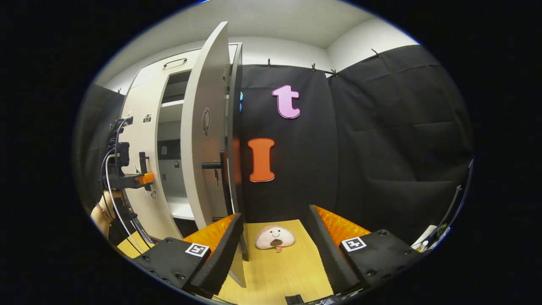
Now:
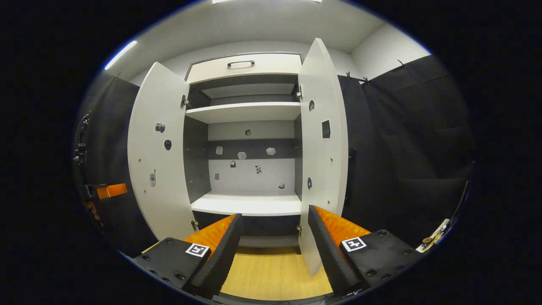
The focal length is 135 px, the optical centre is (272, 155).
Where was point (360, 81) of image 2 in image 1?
[327, 73]
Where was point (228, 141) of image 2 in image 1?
[170, 141]
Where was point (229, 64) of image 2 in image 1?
[165, 65]
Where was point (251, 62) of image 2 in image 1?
[184, 59]
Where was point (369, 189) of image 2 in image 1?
[333, 190]
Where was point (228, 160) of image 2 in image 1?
[173, 160]
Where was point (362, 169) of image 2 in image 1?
[324, 168]
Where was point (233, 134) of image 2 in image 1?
[176, 134]
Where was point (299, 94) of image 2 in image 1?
[221, 86]
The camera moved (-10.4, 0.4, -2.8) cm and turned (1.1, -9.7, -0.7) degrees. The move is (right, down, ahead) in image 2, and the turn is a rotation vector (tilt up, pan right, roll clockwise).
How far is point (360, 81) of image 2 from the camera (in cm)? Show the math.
Same point in image 1: (327, 73)
Lens distortion: too large to triangulate
Depth by eye ≈ 48.9 cm
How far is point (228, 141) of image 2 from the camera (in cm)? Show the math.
Same point in image 1: (170, 141)
Lens distortion: too large to triangulate
Depth by eye ≈ 38.6 cm
